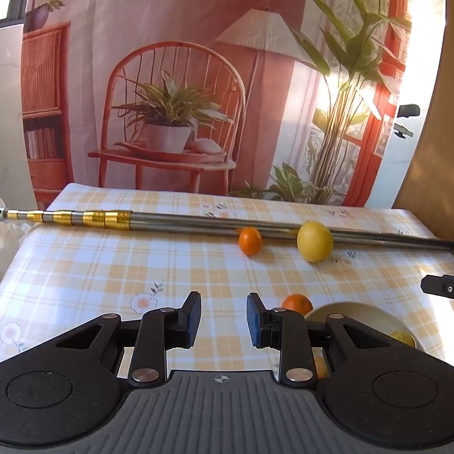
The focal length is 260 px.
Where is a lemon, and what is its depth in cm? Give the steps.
Location: (315, 241)
Edge pixels: (315, 221), (315, 262)
Span in pixels = 262 - 221 = 41 px
Actual span ≈ 6.0 cm
Distance = focal length × actual span / span in pixels = 260 × 6.0 / 41 = 38.0 cm
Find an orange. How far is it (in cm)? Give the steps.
Location: (249, 237)
Edge pixels: (250, 227), (250, 255)
Span in pixels = 255 - 227 = 28 px
Actual span ≈ 4.0 cm
Distance = focal length × actual span / span in pixels = 260 × 4.0 / 28 = 37.1 cm
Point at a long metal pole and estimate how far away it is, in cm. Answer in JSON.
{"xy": [119, 219], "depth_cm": 36.9}
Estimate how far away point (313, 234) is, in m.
0.36
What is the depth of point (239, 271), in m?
0.35
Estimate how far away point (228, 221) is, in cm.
39.7
